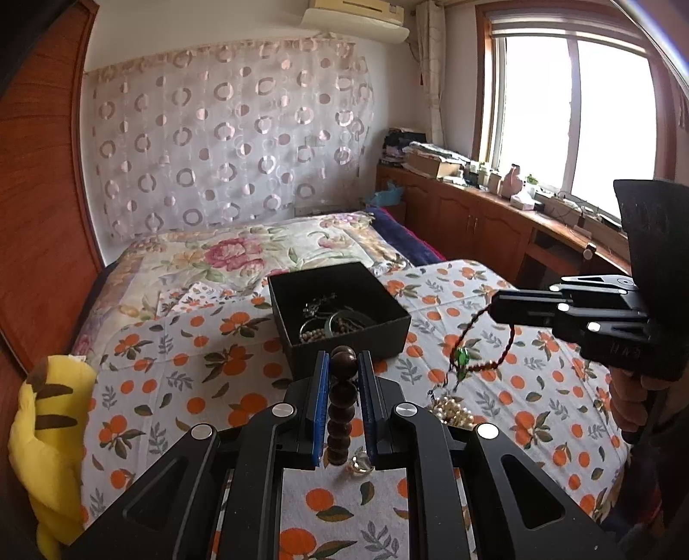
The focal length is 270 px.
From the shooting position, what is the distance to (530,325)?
0.434 ft

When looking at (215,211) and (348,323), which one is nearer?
(348,323)

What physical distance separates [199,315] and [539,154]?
2051 mm

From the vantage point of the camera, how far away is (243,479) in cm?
4.9

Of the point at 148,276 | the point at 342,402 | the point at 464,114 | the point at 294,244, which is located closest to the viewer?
the point at 342,402

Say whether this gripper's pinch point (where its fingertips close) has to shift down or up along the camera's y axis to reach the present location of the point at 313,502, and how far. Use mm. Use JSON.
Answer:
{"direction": "down", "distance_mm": 128}

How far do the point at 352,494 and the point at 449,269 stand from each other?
415 millimetres

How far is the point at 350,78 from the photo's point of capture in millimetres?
1620

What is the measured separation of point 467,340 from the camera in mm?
315

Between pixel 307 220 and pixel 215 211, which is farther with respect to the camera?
pixel 215 211

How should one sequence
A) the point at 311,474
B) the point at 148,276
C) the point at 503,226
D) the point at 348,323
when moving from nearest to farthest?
1. the point at 311,474
2. the point at 348,323
3. the point at 148,276
4. the point at 503,226

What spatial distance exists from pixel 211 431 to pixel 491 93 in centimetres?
234.3

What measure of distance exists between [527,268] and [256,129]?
203.4 cm

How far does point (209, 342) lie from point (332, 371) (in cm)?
24.4

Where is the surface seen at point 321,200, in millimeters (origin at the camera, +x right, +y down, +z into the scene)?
(-191, -780, 2130)

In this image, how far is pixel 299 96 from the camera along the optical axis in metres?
1.583

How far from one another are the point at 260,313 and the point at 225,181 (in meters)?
1.824

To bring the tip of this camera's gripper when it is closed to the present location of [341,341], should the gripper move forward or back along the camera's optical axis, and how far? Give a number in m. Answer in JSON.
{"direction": "forward", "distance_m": 0.111}

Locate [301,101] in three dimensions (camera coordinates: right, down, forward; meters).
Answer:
(-0.324, -1.462, 1.610)

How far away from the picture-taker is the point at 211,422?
207 millimetres

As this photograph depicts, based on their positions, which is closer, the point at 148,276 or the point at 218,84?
the point at 148,276

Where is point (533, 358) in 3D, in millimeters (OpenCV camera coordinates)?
(257, 88, 284)

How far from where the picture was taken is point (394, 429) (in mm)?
73

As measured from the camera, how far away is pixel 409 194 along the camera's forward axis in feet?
6.244

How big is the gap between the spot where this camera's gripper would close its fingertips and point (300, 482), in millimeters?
129

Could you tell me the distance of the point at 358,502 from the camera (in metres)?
0.159

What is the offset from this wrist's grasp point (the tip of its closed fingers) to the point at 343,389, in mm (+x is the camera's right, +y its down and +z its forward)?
(0, 8, -17)
